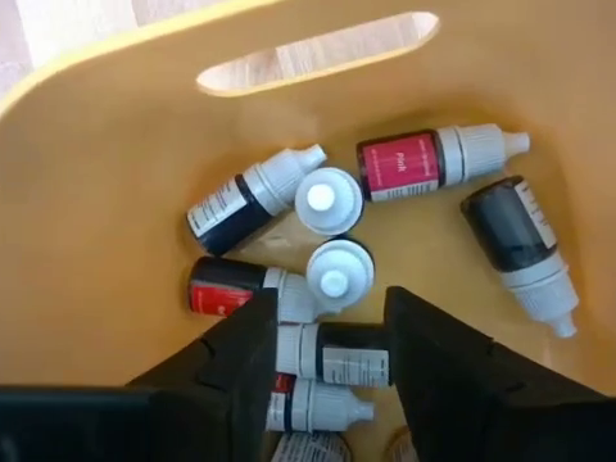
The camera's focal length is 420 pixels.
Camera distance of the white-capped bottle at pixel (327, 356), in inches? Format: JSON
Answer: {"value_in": 4.8}
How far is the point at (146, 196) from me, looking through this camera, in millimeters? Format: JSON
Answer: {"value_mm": 120}
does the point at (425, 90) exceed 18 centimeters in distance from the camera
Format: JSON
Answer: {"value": false}
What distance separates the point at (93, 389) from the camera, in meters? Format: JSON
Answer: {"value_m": 0.035}
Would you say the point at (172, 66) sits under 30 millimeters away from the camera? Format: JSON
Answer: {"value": false}
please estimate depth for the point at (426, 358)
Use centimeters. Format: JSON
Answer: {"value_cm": 7.8}
